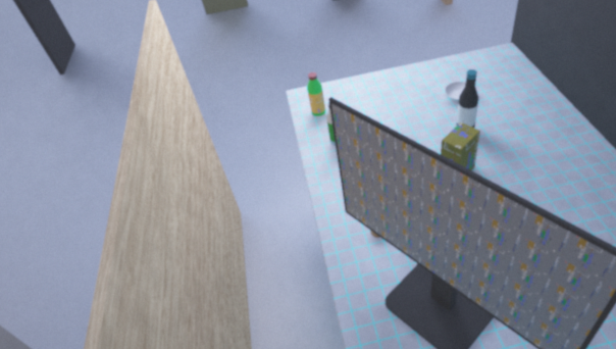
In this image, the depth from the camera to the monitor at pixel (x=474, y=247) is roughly 3 ft.
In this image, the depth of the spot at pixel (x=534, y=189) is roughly 4 ft.
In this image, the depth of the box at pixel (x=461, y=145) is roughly 4 ft.
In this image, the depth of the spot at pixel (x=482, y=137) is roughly 5 ft.
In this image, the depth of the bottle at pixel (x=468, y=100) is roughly 5 ft.
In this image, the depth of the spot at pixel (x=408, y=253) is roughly 3 ft.
